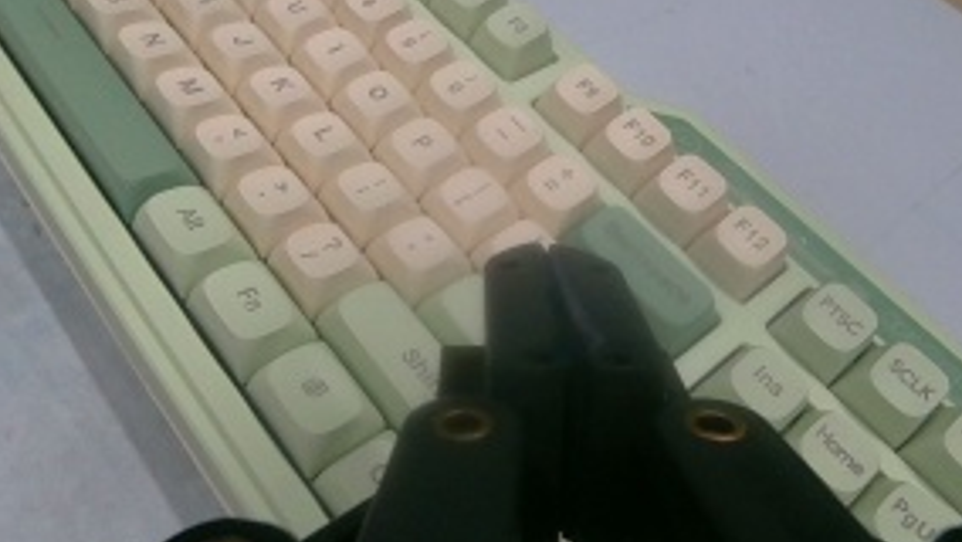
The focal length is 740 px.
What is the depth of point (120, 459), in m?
0.150
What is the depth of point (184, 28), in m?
0.190
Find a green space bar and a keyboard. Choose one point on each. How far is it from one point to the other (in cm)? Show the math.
Green space bar: at (127, 150), depth ≈ 16.1 cm
Keyboard: at (296, 120), depth ≈ 17.5 cm
Gap in the image plane ≈ 3.5 cm
Depth gap = 17.5 - 16.1 = 1.4 cm
Distance = √(gap in the image plane² + depth gap²) = √(3.5² + 1.4²) = 3.8 cm
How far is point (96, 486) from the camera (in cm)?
14.6
